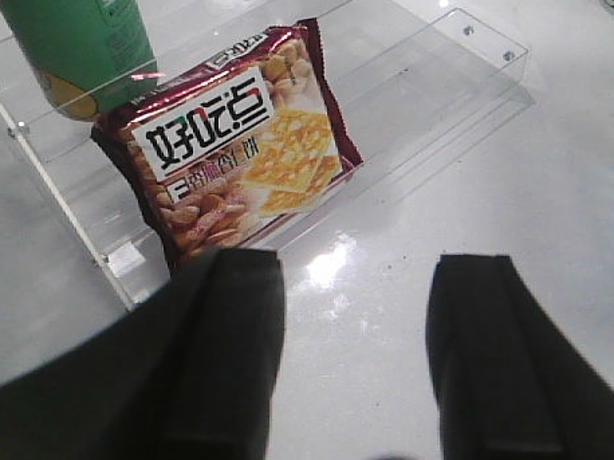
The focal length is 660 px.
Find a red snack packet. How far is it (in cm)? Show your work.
Position in the image: (236, 146)
Edge pixels: (138, 200), (331, 95)
Apparent size = √((331 − 138)² + (200 − 95)²) = 220 px
Physical size ≈ 13.7 cm
Distance = focal length × physical size ÷ apparent size = 660 × 13.7 ÷ 220 = 41.1 cm
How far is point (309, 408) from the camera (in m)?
0.371
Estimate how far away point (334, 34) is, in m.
0.591
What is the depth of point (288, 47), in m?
0.390
